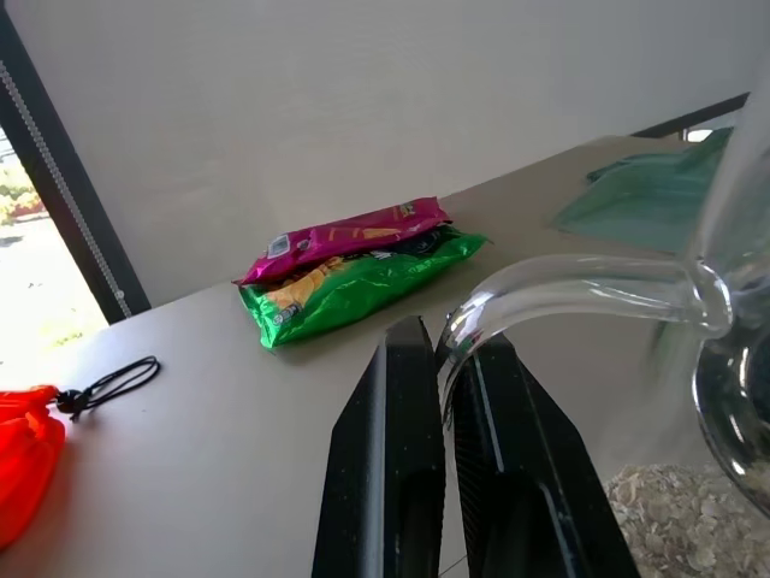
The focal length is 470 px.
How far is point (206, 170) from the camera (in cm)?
59.5
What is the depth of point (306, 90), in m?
0.617
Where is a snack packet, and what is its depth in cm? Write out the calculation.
Pixel: (351, 285)
Endpoints: (253, 317), (479, 247)
Size in the image = sqrt((479 - 253)^2 + (317 - 247)^2) = 237 px
Real size: about 19.9 cm
Distance = focal length * real size / size in the image = 470 * 19.9 / 237 = 39.5 cm
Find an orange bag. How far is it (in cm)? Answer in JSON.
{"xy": [30, 434], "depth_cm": 26.6}
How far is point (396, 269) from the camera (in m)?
0.393
